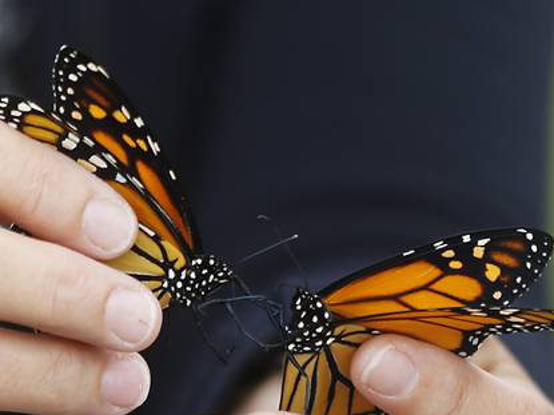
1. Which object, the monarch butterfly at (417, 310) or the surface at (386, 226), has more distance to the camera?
The surface at (386, 226).
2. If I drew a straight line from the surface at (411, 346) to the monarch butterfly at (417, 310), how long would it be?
Roughly 1.0 centimeters.
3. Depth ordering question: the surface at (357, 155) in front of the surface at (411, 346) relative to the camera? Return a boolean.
False
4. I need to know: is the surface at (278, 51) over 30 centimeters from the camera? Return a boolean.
True
